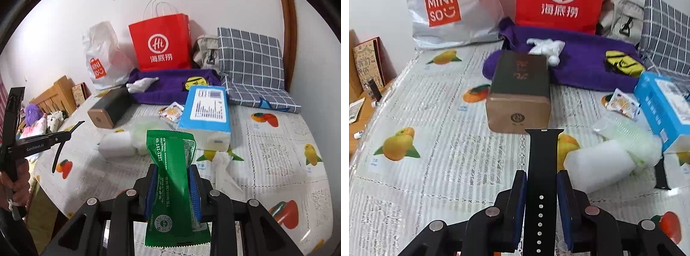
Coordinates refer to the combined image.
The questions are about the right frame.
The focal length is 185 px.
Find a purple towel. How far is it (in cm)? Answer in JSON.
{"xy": [583, 61], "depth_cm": 40.7}
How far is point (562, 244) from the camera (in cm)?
17.0
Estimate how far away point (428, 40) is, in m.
0.369
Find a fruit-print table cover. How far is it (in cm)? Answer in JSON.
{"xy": [423, 112], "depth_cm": 26.2}
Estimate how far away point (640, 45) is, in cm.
42.4
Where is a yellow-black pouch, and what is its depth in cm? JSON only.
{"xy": [623, 63], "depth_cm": 38.8}
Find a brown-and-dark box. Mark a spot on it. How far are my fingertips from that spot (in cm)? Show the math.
Where the fingertips would meet: pixel (540, 177), depth ≈ 13.1 cm
Brown-and-dark box: pixel (518, 94), depth ≈ 21.7 cm
Forward = object depth − fingertip depth = 21.7 − 13.1 = 8.6 cm
Right of the fingertips ≈ -2.6 cm
Down from the fingertips ≈ -7.5 cm
Straight-line distance = √(forward² + right² + down²) = √(8.6² + (-2.6)² + (-7.5)²) = 11.7 cm
